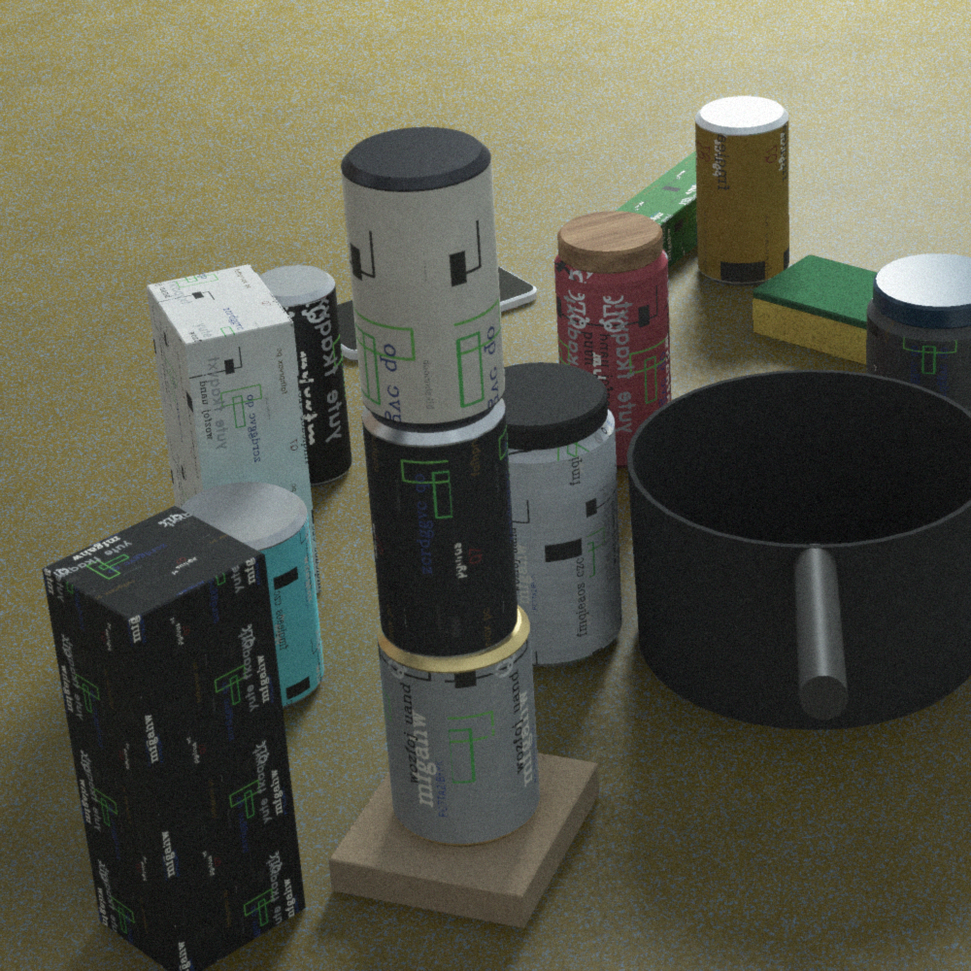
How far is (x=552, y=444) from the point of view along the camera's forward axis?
1.386 m

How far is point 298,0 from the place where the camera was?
2481mm

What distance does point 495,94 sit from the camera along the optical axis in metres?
2.235

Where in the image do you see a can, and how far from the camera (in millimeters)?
(424, 276), 1133 millimeters

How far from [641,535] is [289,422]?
217 millimetres

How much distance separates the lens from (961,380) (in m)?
1.542

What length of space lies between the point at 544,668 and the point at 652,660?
61 mm

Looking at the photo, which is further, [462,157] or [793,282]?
[793,282]

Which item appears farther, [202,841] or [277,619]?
[277,619]

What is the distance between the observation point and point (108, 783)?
47.90 inches

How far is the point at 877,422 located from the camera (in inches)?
59.16

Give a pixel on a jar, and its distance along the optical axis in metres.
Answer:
(616, 313), 1.590 metres

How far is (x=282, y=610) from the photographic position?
1403 millimetres

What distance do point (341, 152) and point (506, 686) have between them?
97.6 centimetres

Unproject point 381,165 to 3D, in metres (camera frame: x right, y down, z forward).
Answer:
(-0.045, -0.138, 1.129)

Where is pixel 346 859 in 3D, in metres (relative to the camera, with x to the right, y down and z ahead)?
(-0.068, 0.184, 1.282)

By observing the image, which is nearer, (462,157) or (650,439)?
(462,157)

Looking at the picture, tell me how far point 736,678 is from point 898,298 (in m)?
0.281

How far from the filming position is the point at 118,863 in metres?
1.241
